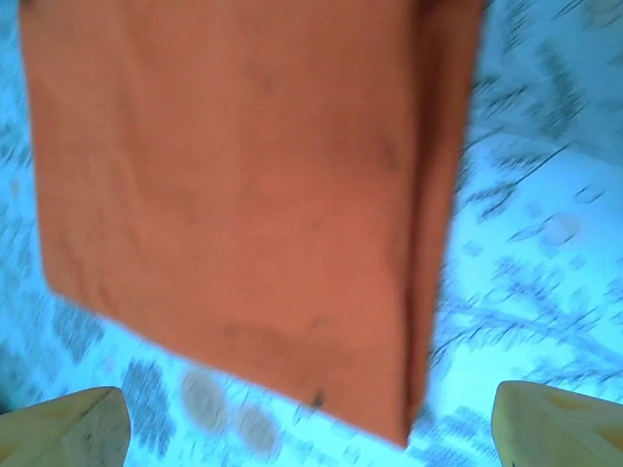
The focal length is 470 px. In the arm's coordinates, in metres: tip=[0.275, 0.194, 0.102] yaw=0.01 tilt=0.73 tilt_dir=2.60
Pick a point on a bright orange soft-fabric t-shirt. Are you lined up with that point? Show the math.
Bright orange soft-fabric t-shirt: pixel (247, 107)
Going straight down, the gripper lands at: (462, 309)
Error right in the picture ≈ -0.092 m
Error up in the picture ≈ 0.080 m
Picture right, in the arm's axes = (cos(yaw), sin(yaw)) = (cos(0.01), sin(0.01)) = (1.000, 0.010)
Picture up, in the arm's axes = (-sin(yaw), cos(yaw)) = (-0.010, 1.000)
Move = error right × picture right + error up × picture up = -0.092 × (1.000, 0.010) + 0.080 × (-0.010, 1.000) = (-0.093, 0.079) m
Goal = tip + move = (0.275, 0.194) + (-0.093, 0.079) = (0.182, 0.273) m
Length of the move = √((-0.093)² + 0.079²) = 0.122 m
Lined up (within 0.02 m)? 0.122 ≥ 0.02, so no
